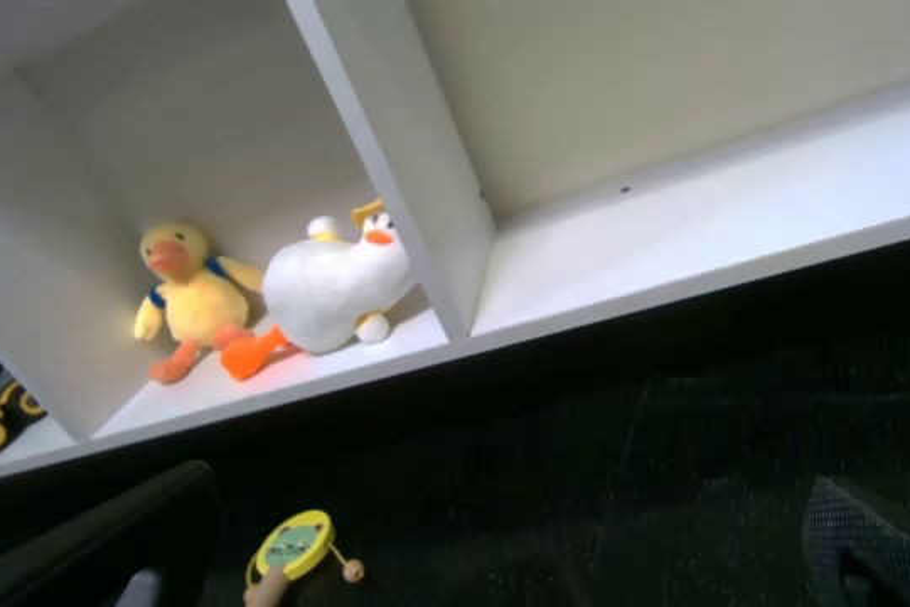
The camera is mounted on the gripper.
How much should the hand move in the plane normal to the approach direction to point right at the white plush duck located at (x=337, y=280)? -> It's 9.6 cm left and 7.3 cm down in the gripper's frame.
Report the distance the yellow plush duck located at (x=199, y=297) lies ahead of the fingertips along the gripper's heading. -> Roughly 32.7 cm.
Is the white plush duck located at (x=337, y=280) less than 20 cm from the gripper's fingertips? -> No
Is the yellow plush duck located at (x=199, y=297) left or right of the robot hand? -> Left, no doubt.
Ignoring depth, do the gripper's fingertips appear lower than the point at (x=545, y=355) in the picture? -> Yes.
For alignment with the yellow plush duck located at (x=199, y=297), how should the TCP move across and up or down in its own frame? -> Shift 23.8 cm left and 12.9 cm down.
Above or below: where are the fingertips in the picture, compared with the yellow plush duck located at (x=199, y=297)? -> The fingertips appear below the yellow plush duck located at (x=199, y=297) in the picture.
